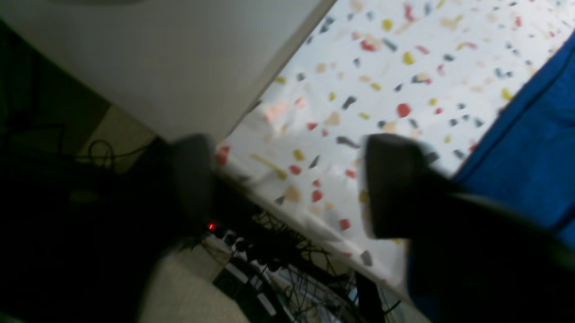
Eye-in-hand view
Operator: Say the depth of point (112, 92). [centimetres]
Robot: 18.6 cm.
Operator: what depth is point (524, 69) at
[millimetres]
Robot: 236 mm.
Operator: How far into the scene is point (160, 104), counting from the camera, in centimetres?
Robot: 19.1 cm.
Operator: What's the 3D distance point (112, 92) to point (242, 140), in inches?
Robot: 4.3 in.
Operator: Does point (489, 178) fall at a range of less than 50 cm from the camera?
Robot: Yep.
